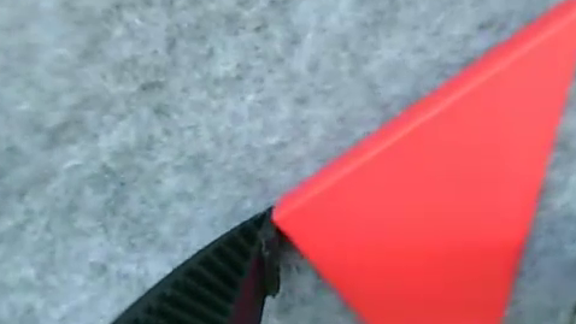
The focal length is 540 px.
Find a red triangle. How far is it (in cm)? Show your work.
Position in the image: (412, 222)
Edge pixels: (336, 159), (532, 216)
Span in pixels = √((532 - 336)² + (216 - 159)²) = 204 px
True span ≈ 3.8 cm
Depth = focal length · true span / span in pixels = 540 · 3.8 / 204 = 10.1 cm
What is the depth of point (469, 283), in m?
0.107
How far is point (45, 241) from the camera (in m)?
0.123
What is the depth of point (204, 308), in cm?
9.5
